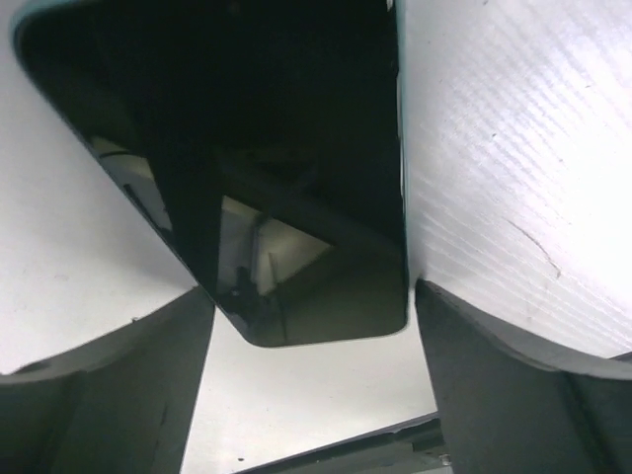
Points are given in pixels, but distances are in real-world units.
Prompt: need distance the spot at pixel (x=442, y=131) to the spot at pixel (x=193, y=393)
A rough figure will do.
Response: 11 cm

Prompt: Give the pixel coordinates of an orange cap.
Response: No orange cap in this image

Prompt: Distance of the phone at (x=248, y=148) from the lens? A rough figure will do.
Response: 9 cm

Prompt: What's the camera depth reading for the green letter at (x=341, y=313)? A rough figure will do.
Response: Not in this picture

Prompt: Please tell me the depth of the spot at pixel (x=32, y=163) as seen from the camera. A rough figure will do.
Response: 10 cm

